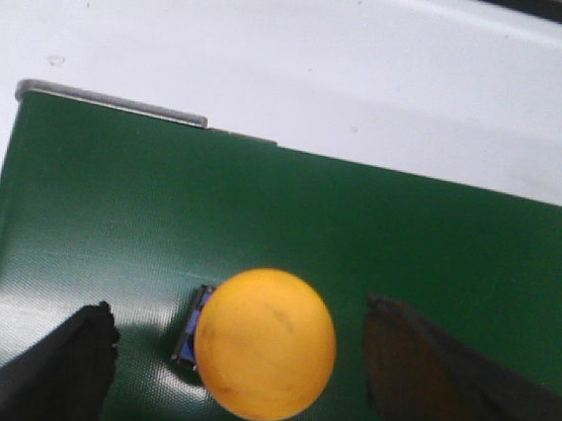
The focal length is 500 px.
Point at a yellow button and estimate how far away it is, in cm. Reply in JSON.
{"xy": [265, 343], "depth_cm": 13.5}
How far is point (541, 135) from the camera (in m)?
0.33
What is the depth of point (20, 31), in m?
0.28
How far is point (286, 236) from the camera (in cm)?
21.5
